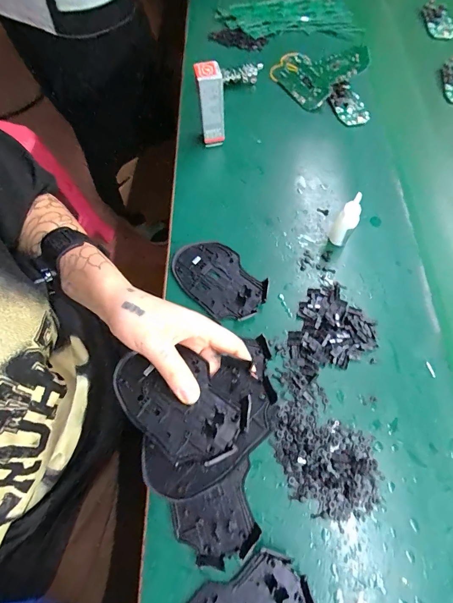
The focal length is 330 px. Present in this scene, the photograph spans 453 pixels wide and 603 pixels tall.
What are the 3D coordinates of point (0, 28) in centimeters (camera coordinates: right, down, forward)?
(-46.6, -56.4, 68.4)

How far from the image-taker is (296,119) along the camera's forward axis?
495mm

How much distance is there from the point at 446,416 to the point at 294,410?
5.85 inches

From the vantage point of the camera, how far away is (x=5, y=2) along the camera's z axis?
568 millimetres

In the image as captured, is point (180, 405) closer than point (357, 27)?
Yes

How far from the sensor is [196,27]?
59.3 centimetres

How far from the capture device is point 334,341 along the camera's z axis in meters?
0.342

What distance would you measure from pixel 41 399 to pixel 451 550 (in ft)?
1.214

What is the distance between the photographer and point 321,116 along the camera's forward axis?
49.3 cm

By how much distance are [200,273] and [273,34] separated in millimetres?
474

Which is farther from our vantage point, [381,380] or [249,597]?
[381,380]

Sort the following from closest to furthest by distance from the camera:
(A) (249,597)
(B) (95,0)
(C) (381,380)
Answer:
(A) (249,597), (C) (381,380), (B) (95,0)

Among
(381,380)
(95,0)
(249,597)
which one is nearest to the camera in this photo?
(249,597)

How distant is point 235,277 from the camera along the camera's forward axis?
380 millimetres

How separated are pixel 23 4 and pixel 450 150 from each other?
2.378ft

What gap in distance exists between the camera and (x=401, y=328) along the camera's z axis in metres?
0.353

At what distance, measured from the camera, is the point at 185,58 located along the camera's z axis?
596 millimetres

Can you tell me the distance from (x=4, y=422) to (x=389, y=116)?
2.079 feet

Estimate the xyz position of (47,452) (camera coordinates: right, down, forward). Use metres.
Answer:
(-0.165, 0.140, 0.307)

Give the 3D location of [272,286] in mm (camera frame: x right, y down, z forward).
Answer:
(52, -17, 379)

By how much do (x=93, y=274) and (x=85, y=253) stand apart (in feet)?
0.113

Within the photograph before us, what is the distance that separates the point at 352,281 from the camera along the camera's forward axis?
38.3 centimetres

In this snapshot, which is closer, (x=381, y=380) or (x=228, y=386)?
(x=228, y=386)
